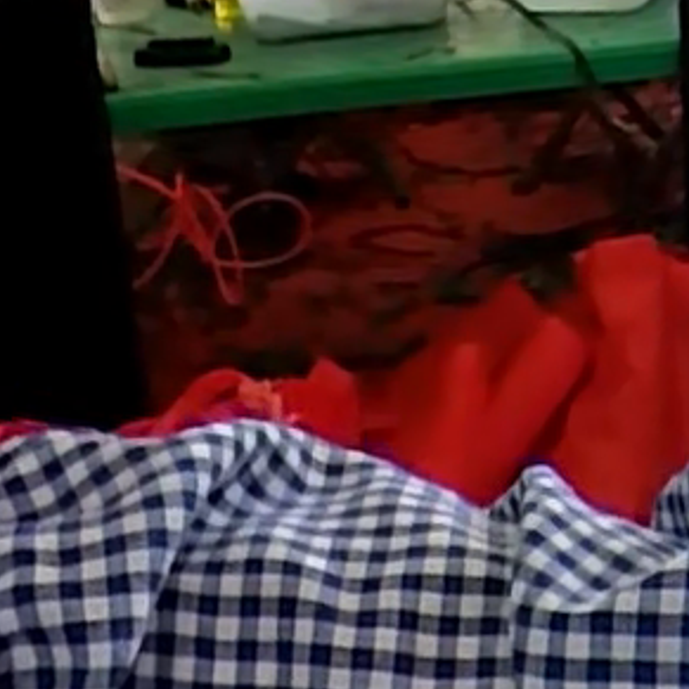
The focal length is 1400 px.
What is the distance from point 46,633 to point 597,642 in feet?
0.308

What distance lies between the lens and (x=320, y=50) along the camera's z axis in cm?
159.3

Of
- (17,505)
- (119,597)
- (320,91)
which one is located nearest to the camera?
(119,597)

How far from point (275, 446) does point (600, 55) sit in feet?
4.072

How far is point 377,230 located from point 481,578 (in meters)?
2.112

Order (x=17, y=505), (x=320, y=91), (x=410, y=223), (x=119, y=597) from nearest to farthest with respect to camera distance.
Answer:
1. (x=119, y=597)
2. (x=17, y=505)
3. (x=320, y=91)
4. (x=410, y=223)

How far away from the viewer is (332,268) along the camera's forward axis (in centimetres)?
235.2

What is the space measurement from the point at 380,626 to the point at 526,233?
2.067 m

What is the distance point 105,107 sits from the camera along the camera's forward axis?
1517 millimetres

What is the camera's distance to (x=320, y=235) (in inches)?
95.75

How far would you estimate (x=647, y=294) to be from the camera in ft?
4.381

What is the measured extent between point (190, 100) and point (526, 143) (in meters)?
1.142

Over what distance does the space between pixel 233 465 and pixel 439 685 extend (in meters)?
0.064

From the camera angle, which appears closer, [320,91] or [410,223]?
[320,91]

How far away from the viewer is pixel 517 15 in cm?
162.7

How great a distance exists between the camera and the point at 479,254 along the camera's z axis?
7.219ft

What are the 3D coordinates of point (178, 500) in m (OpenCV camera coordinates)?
(-0.030, 0.029, 0.260)

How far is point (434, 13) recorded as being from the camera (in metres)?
1.647

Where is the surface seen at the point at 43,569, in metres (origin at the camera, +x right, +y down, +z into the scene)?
(-0.052, 0.039, 0.249)

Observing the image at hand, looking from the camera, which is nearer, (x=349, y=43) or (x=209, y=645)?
(x=209, y=645)

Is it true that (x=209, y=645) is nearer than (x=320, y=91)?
Yes

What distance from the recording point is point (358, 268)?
2.322m

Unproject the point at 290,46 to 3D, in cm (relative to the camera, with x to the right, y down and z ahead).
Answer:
(-6.0, -33.6, 161.3)
